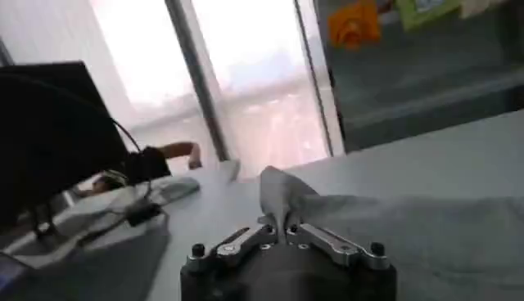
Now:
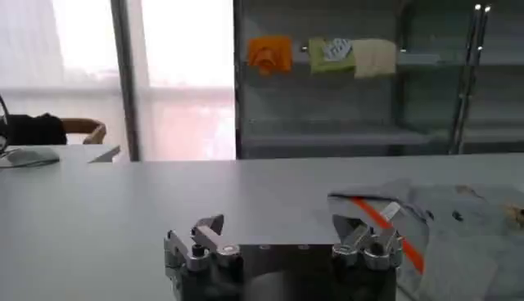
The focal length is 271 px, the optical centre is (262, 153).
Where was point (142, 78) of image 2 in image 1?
[214, 89]
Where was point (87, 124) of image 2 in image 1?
[180, 147]
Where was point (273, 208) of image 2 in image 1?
[497, 193]
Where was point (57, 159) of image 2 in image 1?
[198, 186]
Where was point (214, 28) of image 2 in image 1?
[273, 19]
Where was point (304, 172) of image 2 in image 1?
[482, 143]
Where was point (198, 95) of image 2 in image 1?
[272, 91]
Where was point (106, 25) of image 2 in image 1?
[174, 50]
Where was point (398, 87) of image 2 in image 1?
[509, 15]
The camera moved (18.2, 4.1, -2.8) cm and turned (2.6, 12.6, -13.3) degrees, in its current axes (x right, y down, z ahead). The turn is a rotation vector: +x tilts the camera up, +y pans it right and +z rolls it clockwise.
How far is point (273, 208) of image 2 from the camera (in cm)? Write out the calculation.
Match in image 1: (497, 193)
Lens distortion: small
Corrected for the turn = (497, 193) rotated by (-2.6, -12.6, 13.3) degrees = (396, 239)
Shift in x = 396 - 273 = 123 px
Pixels from centre = 396 - 262 = 134 px
Depth = (focal length * move right - pixels from centre * move ahead) / shift = (271 * 18.2 - 134 * (-2.8)) / 123 = (4932.2 - (-375.2)) / 123 = 5307.4 / 123 = 43.1 cm
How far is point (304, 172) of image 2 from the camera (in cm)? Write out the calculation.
Match in image 1: (482, 143)
Lens distortion: small
Corrected for the turn = (482, 143) rotated by (-2.6, -12.6, 13.3) degrees = (394, 194)
Shift in x = 394 - 304 = 90 px
Pixels from centre = 394 - 262 = 132 px
Depth = (focal length * move right - pixels from centre * move ahead) / shift = (271 * 18.2 - 132 * (-2.8)) / 90 = (4932.2 - (-369.6)) / 90 = 5301.8 / 90 = 58.9 cm
